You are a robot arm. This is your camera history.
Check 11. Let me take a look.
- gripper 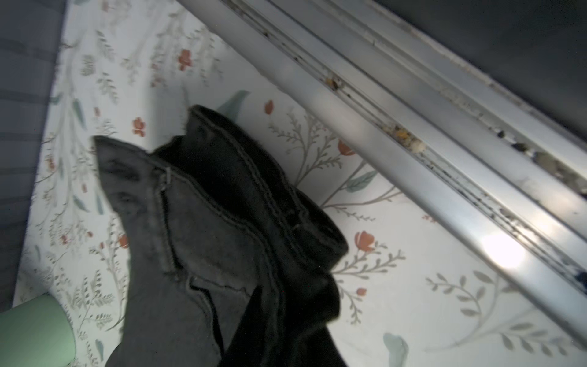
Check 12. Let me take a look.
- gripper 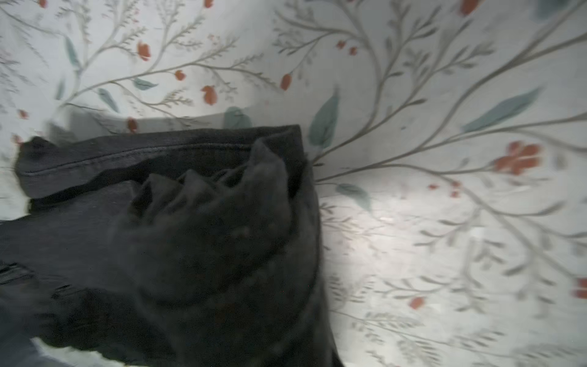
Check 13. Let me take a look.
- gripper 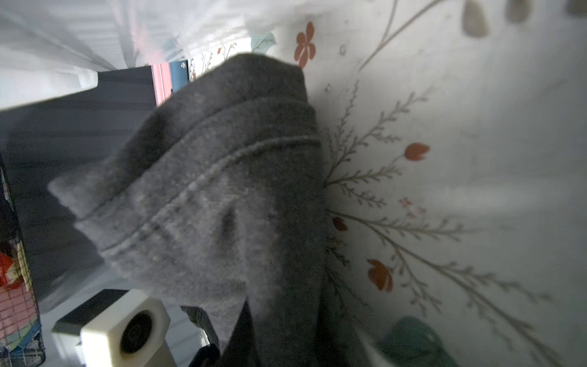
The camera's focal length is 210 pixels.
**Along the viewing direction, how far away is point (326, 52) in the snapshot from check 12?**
11.1 centimetres

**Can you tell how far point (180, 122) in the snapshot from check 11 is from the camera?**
16.6 centimetres

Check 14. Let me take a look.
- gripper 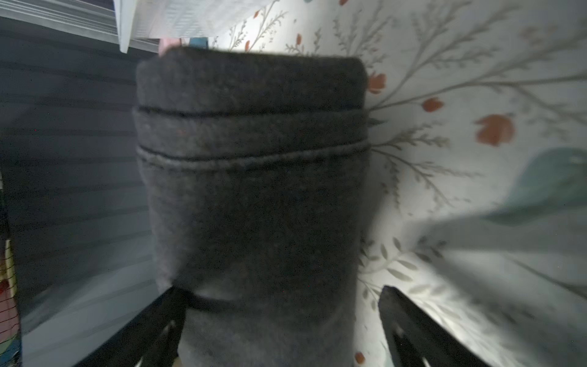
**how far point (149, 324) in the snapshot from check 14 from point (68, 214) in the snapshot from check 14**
55.7 centimetres

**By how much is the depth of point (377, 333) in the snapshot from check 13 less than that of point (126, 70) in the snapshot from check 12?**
6.4 centimetres

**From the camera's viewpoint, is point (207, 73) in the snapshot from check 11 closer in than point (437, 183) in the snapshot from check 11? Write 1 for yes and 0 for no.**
0

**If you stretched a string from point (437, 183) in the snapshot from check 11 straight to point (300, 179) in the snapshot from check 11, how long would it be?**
7.4 centimetres

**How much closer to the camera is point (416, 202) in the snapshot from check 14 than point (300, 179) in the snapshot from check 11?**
2.8 centimetres

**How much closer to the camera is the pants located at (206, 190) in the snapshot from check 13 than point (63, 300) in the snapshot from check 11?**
24.4 centimetres

